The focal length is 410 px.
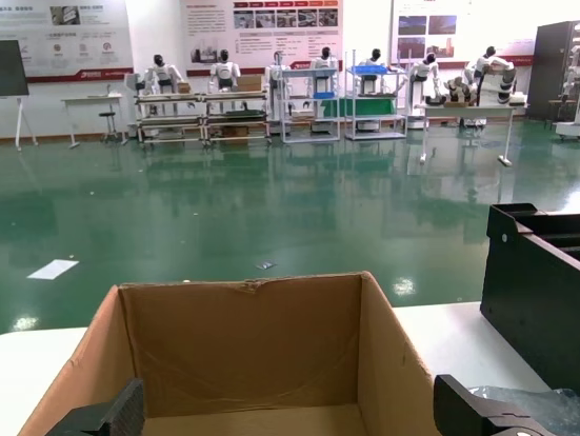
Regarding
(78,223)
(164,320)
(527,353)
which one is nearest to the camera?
(164,320)

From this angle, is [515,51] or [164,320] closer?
[164,320]

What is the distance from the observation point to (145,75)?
615.1cm

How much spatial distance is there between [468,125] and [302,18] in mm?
3179

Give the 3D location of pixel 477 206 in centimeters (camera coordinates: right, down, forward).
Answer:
(154.3, -9.2, 344.9)

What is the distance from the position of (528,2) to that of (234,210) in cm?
633.6

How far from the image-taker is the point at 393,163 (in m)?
4.893

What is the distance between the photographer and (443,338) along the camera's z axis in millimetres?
556

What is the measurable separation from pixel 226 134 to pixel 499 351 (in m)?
6.247

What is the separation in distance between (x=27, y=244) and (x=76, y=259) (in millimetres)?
563

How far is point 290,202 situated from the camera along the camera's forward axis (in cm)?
365.5

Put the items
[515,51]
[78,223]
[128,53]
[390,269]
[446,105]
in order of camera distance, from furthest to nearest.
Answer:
[515,51], [128,53], [446,105], [78,223], [390,269]

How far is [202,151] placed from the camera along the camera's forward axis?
5889 mm

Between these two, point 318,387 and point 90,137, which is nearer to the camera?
point 318,387

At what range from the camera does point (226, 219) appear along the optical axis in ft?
10.933

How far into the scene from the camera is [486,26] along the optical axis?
22.099 ft

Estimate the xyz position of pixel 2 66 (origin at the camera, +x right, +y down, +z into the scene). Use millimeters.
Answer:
(-4045, -2128, 5595)

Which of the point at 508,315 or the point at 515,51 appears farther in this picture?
the point at 515,51

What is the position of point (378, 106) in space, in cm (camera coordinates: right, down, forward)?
(128.8, -162.3, 606.4)

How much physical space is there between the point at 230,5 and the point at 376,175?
376.7cm

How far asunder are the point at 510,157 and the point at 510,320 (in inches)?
200.19

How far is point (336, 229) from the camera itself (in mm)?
3075

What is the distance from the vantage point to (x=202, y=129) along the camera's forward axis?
6.260 metres
